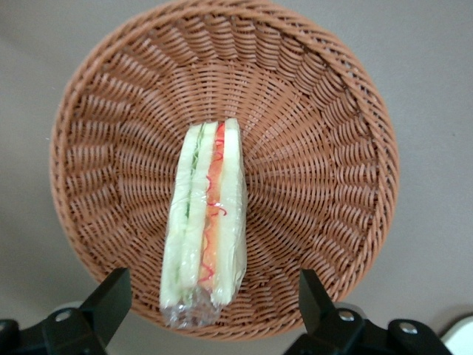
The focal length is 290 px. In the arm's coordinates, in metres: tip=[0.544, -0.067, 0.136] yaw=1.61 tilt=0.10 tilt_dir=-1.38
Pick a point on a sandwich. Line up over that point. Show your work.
Sandwich: pixel (208, 222)
Where the gripper would land: (224, 251)
Offset right in the picture ≈ -0.013 m
Offset up in the picture ≈ 0.016 m
Picture right, in the arm's axes = (cos(yaw), sin(yaw)) = (cos(1.61), sin(1.61)) = (-0.039, 0.999)
Picture up, in the arm's axes = (-sin(yaw), cos(yaw)) = (-0.999, -0.039)
Move = offset right * picture right + offset up * picture up = -0.013 * (-0.039, 0.999) + 0.016 * (-0.999, -0.039) = (-0.015, -0.014) m
Goal = tip + move = (0.544, -0.067) + (-0.015, -0.014) = (0.529, -0.081) m
Length of the move = sqrt((-0.015)^2 + (-0.014)^2) = 0.021 m
Lined up already (within 0.02 m)? 0.021 >= 0.02, so no
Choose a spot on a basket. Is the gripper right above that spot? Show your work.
Basket: pixel (318, 148)
Where the gripper would land: (224, 251)
Offset right in the picture ≈ 0.076 m
Offset up in the picture ≈ 0.062 m
Picture right, in the arm's axes = (cos(yaw), sin(yaw)) = (cos(1.61), sin(1.61)) = (-0.039, 0.999)
Picture up, in the arm's axes = (-sin(yaw), cos(yaw)) = (-0.999, -0.039)
Move = offset right * picture right + offset up * picture up = 0.076 * (-0.039, 0.999) + 0.062 * (-0.999, -0.039) = (-0.065, 0.074) m
Goal = tip + move = (0.544, -0.067) + (-0.065, 0.074) = (0.479, 0.007) m
Length of the move = sqrt((-0.065)^2 + 0.074^2) = 0.098 m
Lined up (within 0.02 m)? 0.098 >= 0.02, so no
